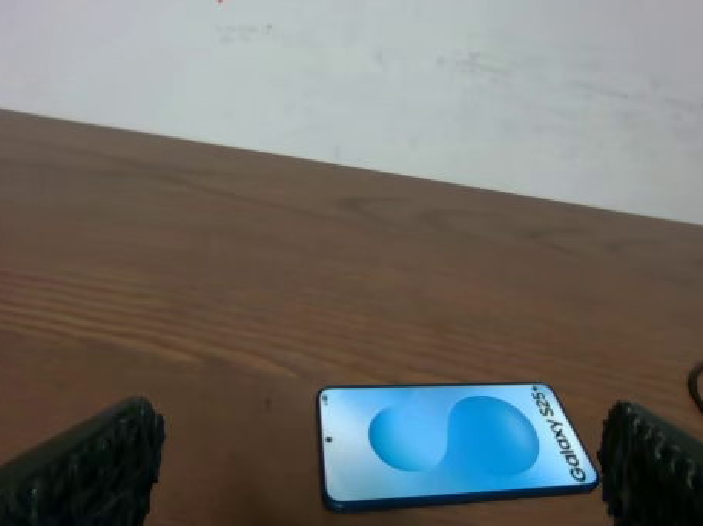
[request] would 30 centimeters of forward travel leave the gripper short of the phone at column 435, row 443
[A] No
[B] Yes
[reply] [A] No
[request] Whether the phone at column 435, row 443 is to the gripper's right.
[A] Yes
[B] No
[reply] [A] Yes
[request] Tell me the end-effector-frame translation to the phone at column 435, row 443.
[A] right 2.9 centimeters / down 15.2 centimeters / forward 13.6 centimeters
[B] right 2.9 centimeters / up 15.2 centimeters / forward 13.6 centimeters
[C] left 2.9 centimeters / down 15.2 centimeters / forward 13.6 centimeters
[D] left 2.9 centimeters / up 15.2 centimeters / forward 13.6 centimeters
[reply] [A] right 2.9 centimeters / down 15.2 centimeters / forward 13.6 centimeters
